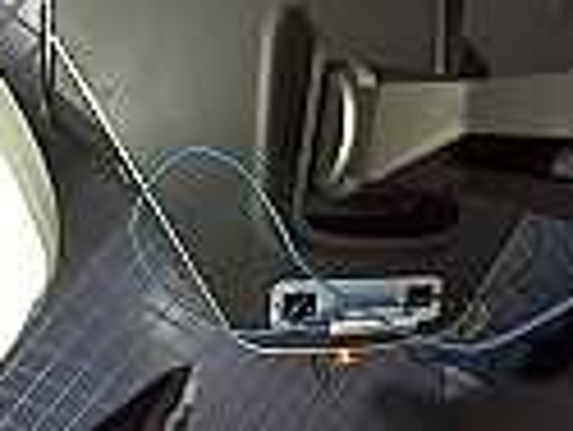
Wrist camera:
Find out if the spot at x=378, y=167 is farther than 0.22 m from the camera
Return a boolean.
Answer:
True
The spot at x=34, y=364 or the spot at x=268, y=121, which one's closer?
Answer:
spot at x=268, y=121
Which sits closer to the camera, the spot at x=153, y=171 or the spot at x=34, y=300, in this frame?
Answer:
spot at x=34, y=300
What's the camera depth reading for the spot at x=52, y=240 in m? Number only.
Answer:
0.251
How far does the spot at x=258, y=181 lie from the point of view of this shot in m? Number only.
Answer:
0.410
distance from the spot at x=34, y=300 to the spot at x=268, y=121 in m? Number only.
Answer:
0.256
